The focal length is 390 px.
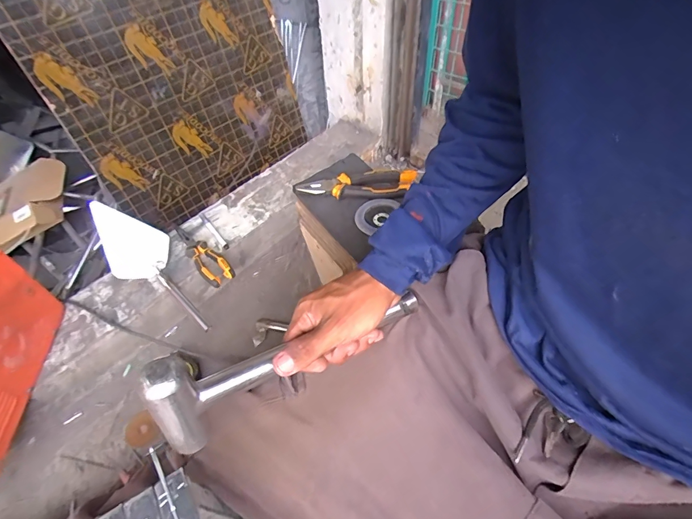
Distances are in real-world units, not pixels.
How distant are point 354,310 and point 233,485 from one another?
22.4cm

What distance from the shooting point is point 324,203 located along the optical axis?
0.656 m

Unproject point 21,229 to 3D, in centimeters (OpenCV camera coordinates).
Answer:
(-85.5, -8.0, 103.8)

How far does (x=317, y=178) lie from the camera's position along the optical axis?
0.680 m

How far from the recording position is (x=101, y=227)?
78.0 centimetres

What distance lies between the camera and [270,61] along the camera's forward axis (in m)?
1.018

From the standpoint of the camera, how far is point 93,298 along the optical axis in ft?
2.590

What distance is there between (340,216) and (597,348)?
43.1 centimetres

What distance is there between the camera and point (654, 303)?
225 mm

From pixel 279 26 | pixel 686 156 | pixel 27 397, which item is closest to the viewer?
pixel 686 156

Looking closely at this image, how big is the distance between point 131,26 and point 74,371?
66.9 centimetres

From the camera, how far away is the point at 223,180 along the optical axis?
3.429ft

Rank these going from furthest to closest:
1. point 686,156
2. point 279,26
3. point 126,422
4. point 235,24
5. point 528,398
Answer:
point 279,26, point 235,24, point 126,422, point 528,398, point 686,156

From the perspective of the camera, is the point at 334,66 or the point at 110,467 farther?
the point at 334,66

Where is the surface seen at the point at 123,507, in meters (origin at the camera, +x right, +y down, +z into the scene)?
(-0.178, 0.198, 0.315)

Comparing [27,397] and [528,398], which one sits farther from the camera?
[27,397]

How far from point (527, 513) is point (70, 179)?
1.553 m

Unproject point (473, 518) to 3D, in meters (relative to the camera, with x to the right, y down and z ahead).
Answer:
(0.093, 0.189, 0.287)

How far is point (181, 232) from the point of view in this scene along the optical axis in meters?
0.879

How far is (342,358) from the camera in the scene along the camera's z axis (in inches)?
14.76

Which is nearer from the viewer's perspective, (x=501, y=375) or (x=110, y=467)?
(x=501, y=375)

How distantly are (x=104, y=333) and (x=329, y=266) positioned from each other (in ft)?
1.504

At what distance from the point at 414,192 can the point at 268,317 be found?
56.9cm
